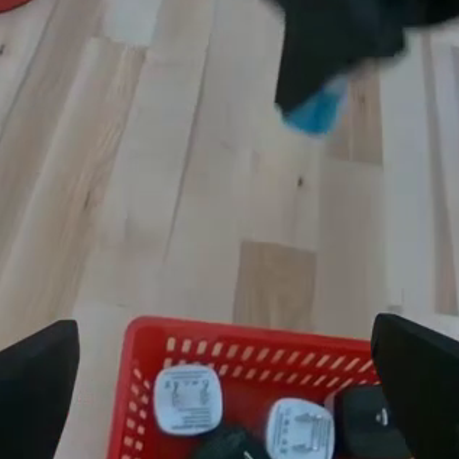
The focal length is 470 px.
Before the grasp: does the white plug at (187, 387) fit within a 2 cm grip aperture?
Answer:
no
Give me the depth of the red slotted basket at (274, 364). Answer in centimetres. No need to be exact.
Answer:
The red slotted basket at (274, 364) sits about 22 cm away.
